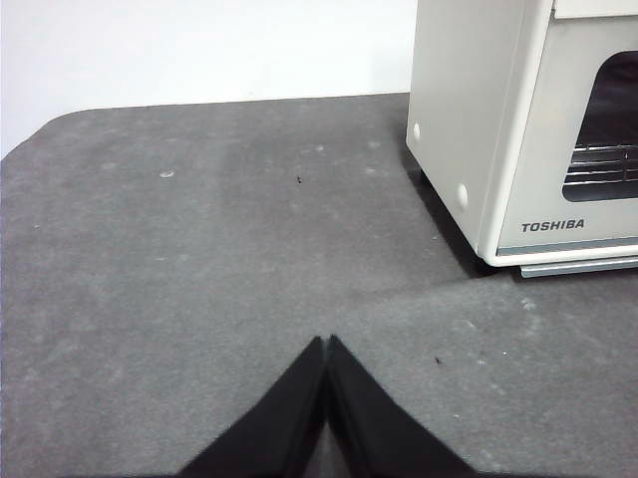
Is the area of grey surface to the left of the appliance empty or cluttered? Mostly empty
Looking at this photo, is point [121, 228] or point [613, 386] farther from where the picture was taken? Point [121, 228]
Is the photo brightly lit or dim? Brightly lit
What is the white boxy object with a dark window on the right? It looks like a Toshiba countertop oven.
Work out how far the spot seen at [200, 250] is from the camera's viewpoint. 36.8 cm
